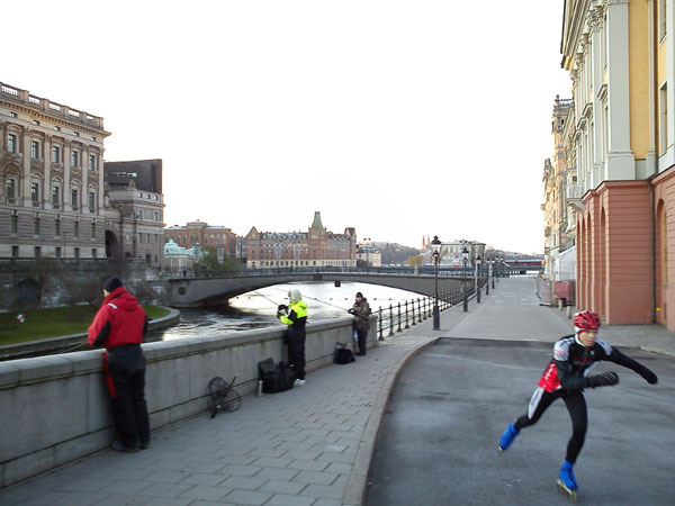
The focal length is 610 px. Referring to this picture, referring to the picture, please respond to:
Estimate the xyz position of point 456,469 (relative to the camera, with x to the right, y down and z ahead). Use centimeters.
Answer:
(116, 212, 597)

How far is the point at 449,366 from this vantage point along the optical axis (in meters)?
13.2

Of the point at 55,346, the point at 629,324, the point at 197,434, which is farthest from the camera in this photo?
the point at 55,346

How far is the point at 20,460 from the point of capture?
509 cm

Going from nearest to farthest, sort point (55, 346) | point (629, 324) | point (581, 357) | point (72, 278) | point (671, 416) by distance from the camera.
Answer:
1. point (581, 357)
2. point (671, 416)
3. point (629, 324)
4. point (55, 346)
5. point (72, 278)

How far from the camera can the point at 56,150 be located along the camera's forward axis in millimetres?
69312

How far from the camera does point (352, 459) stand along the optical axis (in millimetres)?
5906

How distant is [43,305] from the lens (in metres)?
52.5

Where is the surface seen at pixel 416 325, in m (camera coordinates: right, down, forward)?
(3.17, 2.90, 24.38)

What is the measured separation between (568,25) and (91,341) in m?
34.1

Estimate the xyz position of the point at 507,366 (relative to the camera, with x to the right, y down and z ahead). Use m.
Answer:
(3.71, 2.46, 13.27)

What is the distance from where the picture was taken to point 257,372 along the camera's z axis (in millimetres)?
9398

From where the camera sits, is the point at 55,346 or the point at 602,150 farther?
the point at 55,346

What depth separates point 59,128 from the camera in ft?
226

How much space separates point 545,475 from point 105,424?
4324 millimetres

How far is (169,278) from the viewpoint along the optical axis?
77.8 meters

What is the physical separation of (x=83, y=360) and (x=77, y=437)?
722mm

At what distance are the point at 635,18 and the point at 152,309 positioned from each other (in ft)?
162

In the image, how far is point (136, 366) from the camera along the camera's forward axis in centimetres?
608

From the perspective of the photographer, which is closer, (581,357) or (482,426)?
(581,357)

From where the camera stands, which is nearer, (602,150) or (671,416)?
(671,416)

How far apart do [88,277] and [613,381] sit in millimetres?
62718

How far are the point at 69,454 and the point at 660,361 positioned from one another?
514 inches
